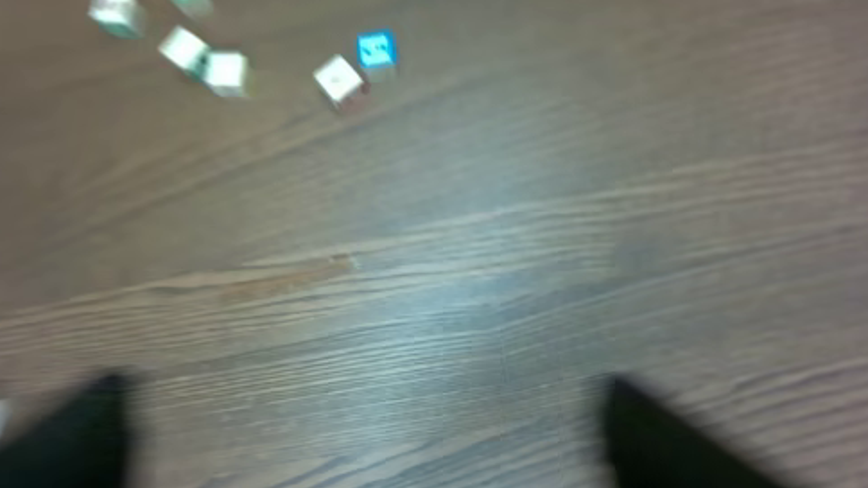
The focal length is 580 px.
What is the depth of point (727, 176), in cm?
45.9
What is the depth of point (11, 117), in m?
0.564
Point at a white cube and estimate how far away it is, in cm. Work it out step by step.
Position in the image: (117, 11)
Edges: (90, 12), (142, 12)
Span in pixels = 142 - 90 = 52 px
Real span ≈ 4.8 cm
Distance = focal length * real span / span in pixels = 580 * 4.8 / 52 = 53.5 cm
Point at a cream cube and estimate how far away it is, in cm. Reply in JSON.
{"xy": [183, 49], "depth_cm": 52.0}
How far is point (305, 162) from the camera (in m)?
0.512
